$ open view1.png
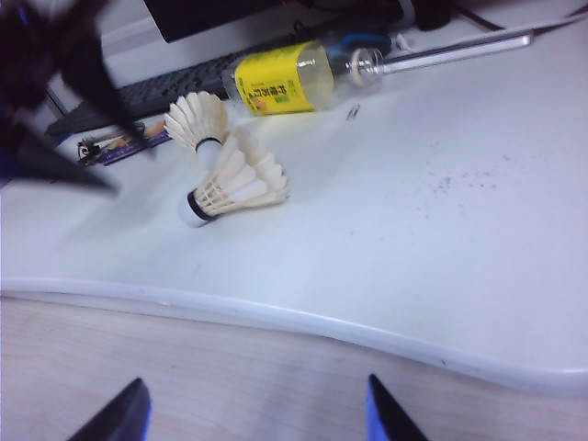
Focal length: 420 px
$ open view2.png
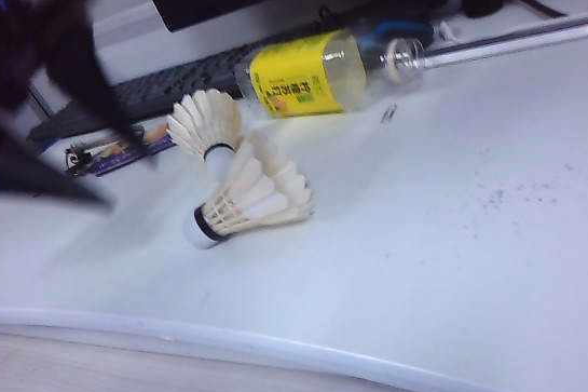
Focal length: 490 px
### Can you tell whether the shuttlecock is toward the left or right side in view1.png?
left

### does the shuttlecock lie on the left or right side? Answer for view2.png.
left

